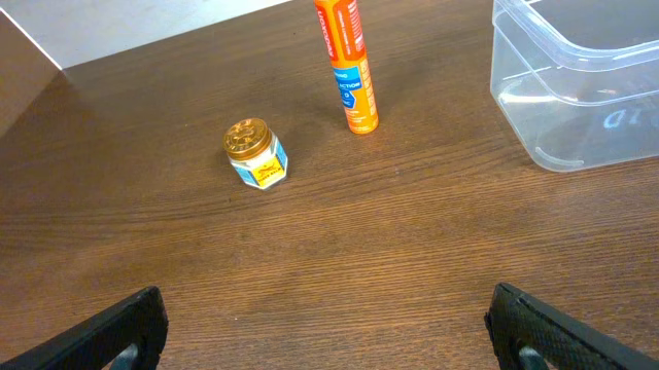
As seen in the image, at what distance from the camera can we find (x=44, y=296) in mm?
284

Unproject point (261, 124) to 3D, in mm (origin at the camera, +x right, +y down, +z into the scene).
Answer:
(-56, -49, 269)

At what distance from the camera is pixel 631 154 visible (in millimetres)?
216

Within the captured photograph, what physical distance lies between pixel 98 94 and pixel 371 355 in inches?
22.01

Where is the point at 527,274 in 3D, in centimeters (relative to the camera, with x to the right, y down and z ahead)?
(11.7, 5.3, 19.7)

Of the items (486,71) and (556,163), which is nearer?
(556,163)

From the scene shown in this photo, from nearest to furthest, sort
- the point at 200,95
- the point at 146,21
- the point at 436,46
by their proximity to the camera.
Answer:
the point at 436,46
the point at 200,95
the point at 146,21

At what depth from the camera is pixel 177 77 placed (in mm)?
477

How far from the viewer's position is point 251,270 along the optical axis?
247mm

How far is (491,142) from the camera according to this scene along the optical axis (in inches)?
10.37

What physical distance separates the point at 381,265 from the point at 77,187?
0.35 m

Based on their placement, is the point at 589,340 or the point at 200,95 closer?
the point at 589,340

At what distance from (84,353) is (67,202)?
0.38m

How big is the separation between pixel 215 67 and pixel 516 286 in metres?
0.45

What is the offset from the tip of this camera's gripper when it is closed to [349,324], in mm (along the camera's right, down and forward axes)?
(12, 52, 111)

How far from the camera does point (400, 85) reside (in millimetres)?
337

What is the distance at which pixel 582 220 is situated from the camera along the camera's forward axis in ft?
0.68

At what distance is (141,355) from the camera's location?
8.4 centimetres

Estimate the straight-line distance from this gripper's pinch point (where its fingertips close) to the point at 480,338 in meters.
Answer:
0.13

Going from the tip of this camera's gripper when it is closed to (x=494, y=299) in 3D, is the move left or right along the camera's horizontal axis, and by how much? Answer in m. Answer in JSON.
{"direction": "right", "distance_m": 0.047}

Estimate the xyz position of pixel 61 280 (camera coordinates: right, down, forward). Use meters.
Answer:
(-0.238, 0.083, 0.291)

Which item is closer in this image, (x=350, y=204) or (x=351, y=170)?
(x=350, y=204)

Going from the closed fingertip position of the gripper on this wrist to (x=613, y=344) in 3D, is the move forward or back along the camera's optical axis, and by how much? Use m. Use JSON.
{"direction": "back", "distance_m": 0.034}

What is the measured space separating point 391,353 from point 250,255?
0.12 meters

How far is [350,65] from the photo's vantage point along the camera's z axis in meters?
0.25

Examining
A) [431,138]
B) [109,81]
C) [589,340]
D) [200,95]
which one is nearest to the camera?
[589,340]

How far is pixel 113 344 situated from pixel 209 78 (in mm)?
434
